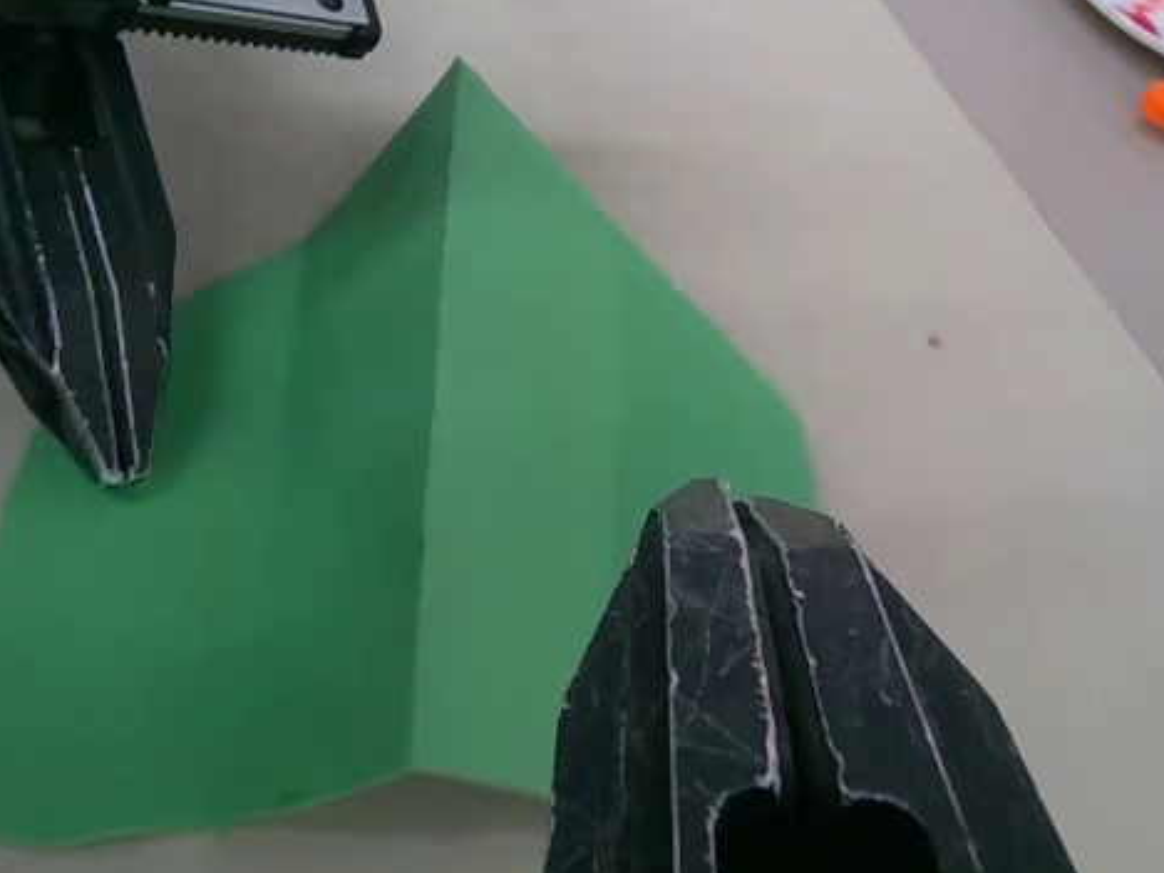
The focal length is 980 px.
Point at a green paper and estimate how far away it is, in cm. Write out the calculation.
Location: (430, 420)
Endpoints: (49, 842), (655, 270)
Apparent span = sqrt((655 - 49)^2 + (842 - 270)^2) = 833 px
Actual span: about 13.4 cm
Distance from the camera = focal length * actual span / apparent span = 980 * 13.4 / 833 = 15.8 cm
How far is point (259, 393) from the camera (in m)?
0.16
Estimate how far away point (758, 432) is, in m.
0.19
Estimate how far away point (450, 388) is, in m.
0.15
